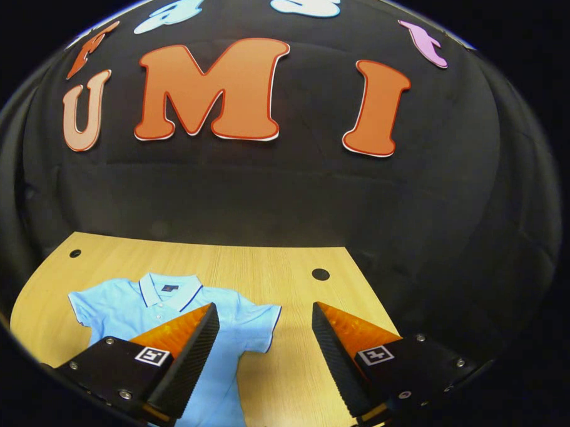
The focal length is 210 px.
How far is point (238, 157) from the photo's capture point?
0.435m

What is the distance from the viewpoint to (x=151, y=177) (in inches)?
17.01

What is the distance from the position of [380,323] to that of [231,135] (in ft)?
1.918

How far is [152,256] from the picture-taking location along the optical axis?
48.6cm

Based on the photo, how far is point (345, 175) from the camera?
48.8 cm

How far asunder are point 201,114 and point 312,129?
0.246 m

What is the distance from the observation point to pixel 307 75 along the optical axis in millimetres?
336

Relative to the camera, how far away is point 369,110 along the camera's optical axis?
386mm

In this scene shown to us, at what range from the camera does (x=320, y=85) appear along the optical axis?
0.352 m

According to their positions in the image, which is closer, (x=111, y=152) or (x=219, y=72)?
(x=219, y=72)

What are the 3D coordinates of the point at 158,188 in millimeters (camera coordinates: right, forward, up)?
(-333, 454, 79)

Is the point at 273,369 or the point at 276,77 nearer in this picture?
the point at 273,369

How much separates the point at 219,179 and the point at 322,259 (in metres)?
0.390

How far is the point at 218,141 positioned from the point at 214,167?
72mm

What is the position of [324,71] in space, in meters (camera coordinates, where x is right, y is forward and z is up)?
(0.097, 0.331, 0.353)

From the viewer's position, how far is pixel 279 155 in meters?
0.444

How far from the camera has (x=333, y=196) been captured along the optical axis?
1.725 feet

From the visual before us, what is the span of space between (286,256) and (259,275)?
0.404ft

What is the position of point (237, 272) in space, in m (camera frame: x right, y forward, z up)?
(-0.121, 0.490, -0.173)

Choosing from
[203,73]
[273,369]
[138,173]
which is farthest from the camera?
[138,173]

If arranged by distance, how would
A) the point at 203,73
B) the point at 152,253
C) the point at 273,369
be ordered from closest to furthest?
1. the point at 273,369
2. the point at 203,73
3. the point at 152,253

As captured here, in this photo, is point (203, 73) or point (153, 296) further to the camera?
point (153, 296)

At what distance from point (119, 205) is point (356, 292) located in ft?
2.423
